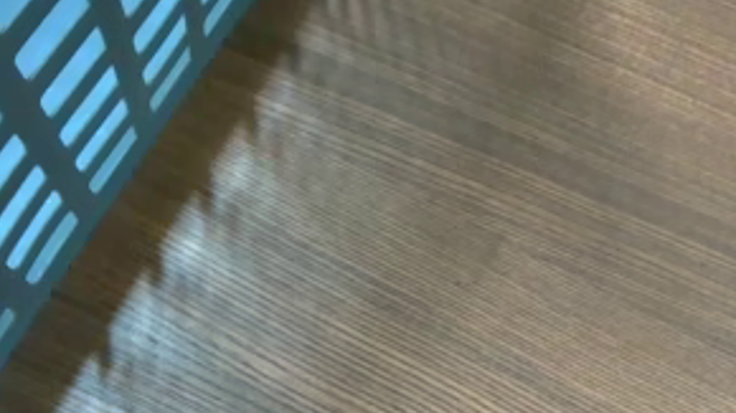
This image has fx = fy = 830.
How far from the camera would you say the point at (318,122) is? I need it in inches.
14.3 inches.
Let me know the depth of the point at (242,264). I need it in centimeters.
I'd say 33.9 centimeters.
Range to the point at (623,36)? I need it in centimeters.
Approximately 38.1 centimeters.
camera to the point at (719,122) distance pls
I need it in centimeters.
I'd estimate 36.5 centimeters.
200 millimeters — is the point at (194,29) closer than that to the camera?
No
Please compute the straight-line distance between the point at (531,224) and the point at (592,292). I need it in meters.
They're about 0.039 meters apart.
